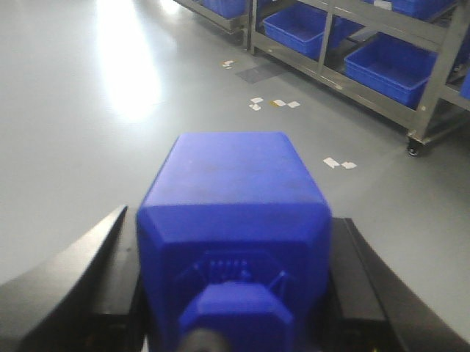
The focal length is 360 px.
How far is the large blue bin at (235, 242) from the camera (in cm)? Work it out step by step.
Real span ≈ 4.3 cm
Edges: (139, 242), (329, 242)
Apparent span = 329 - 139 = 190 px
Distance from the camera = focal length × real span / apparent span = 360 × 4.3 / 190 = 8.1 cm
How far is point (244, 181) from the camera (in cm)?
9.5
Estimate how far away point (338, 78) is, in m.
1.994
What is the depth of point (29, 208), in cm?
145.2
